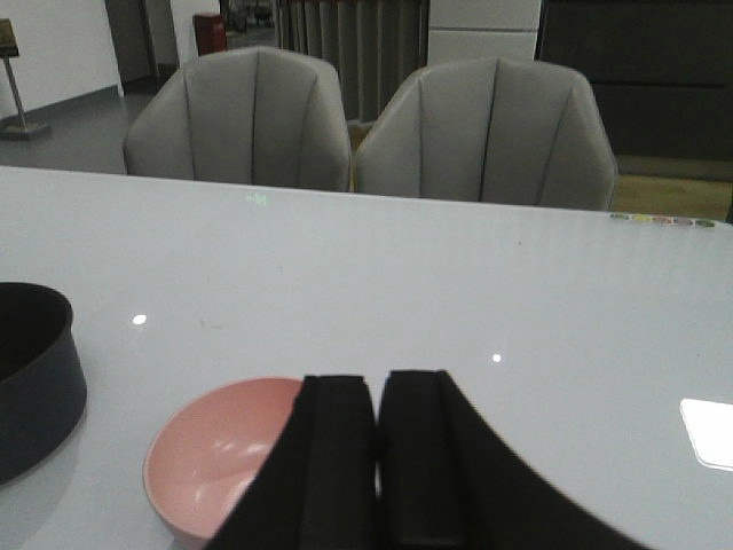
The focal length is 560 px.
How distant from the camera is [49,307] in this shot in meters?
0.486

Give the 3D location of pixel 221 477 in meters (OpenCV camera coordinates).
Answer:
(-0.099, 0.151, 0.398)

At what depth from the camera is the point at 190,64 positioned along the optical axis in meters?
1.207

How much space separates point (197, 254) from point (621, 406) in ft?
1.703

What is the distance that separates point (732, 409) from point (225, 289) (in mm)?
507

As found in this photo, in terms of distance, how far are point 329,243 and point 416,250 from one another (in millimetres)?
117

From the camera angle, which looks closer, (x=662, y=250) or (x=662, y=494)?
(x=662, y=494)

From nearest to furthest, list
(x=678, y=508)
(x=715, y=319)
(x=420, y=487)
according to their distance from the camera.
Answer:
(x=420, y=487), (x=678, y=508), (x=715, y=319)

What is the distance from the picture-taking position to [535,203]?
109.0cm

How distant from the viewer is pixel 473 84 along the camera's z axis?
3.662 ft

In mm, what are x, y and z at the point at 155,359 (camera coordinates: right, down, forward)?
(-197, 92, 537)

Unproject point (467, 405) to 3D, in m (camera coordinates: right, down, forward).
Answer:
(0.018, 0.025, 0.099)

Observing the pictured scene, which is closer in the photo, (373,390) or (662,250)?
(373,390)

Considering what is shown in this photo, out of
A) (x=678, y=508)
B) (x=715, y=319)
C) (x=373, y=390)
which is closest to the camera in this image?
(x=678, y=508)

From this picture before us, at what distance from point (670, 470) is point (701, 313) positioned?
0.800 feet

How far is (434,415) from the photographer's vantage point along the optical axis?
99 millimetres

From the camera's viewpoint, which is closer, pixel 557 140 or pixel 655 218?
pixel 655 218

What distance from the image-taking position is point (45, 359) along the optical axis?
0.399 m

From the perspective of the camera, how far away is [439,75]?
3.688 feet

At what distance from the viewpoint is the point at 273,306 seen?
24.35 inches

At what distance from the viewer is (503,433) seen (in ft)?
1.474

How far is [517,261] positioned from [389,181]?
0.460 meters

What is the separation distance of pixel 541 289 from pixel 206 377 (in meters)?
0.377
